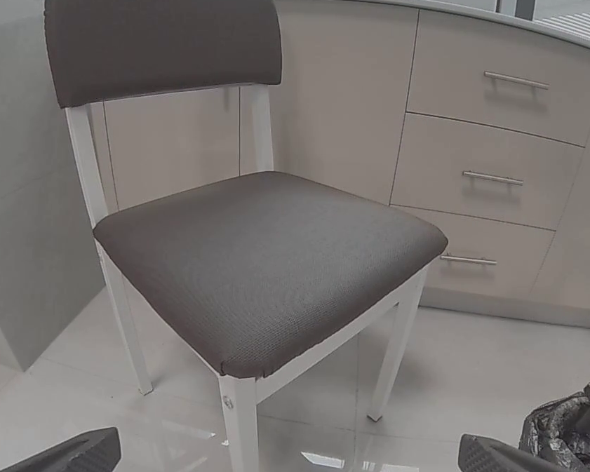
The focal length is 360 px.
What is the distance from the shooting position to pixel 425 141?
2.592ft

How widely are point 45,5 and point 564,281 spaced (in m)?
1.267

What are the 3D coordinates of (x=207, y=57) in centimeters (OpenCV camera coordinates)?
(-13.5, -28.0, 52.7)

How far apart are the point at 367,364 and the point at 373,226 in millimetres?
497

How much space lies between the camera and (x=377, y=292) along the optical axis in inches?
14.62

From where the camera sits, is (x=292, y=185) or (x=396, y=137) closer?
(x=292, y=185)

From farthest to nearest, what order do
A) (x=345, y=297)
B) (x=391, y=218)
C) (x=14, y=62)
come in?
(x=14, y=62) → (x=391, y=218) → (x=345, y=297)

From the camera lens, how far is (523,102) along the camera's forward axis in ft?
2.313

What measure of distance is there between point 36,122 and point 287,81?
57.6 cm

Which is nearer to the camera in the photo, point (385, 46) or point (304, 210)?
point (304, 210)

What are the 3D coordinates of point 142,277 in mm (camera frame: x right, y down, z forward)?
(-163, 43, 365)

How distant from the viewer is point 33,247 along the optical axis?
72.1cm

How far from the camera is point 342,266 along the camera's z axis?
15.04 inches

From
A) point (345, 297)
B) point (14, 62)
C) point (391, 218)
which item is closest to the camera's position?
point (345, 297)

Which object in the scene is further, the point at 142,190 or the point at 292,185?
the point at 142,190

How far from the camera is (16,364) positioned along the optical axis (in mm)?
682

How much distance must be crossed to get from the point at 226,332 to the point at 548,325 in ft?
3.755

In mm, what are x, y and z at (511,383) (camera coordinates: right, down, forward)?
(555, 366, 795)

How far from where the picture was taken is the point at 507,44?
65.8cm

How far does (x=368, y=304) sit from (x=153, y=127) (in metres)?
0.753

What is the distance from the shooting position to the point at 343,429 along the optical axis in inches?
26.66

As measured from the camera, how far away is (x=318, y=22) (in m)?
0.711

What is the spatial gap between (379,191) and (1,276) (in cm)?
88.1
